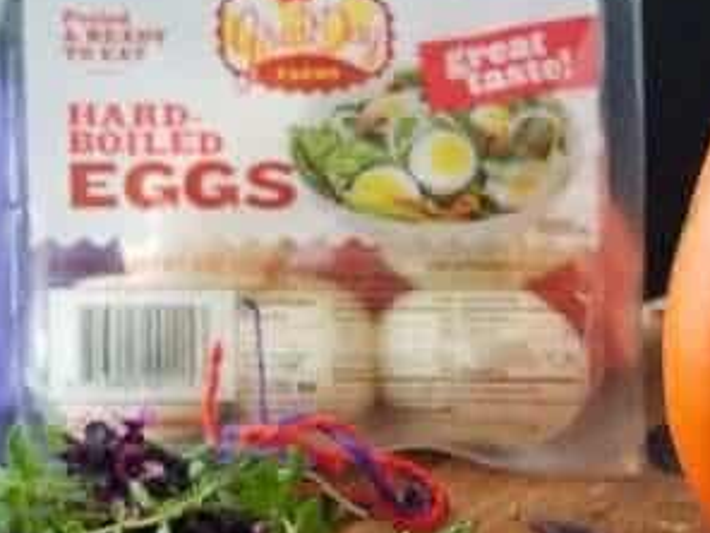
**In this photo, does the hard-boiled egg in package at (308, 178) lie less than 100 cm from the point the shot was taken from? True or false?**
true

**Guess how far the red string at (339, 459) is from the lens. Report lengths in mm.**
about 629 mm

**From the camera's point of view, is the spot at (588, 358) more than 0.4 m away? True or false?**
true

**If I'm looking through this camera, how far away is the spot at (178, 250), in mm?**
about 643 mm

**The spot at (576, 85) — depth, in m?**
about 0.645 m

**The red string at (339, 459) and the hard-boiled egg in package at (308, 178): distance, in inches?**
about 2.7 in

